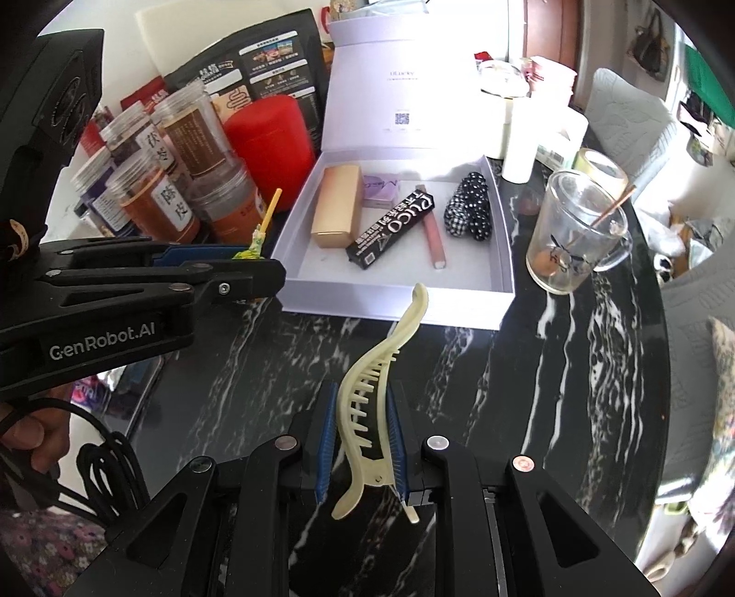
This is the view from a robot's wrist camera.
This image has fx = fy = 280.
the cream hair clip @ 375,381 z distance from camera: 118 millimeters
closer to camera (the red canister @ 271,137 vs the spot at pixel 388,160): the red canister @ 271,137
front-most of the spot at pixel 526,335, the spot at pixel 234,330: the spot at pixel 526,335
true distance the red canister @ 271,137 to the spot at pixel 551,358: 387 millimeters
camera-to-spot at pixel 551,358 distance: 228 millimeters
